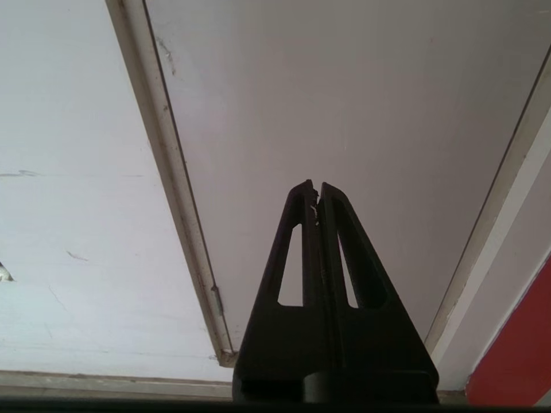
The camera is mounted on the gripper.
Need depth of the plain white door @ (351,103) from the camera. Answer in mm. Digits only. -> 534
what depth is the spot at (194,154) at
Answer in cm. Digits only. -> 61.4
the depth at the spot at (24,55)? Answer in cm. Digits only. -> 50.0
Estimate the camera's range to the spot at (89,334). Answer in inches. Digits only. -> 39.0
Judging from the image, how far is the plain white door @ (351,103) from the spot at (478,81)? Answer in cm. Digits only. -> 16.9
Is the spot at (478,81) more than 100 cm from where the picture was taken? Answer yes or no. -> No
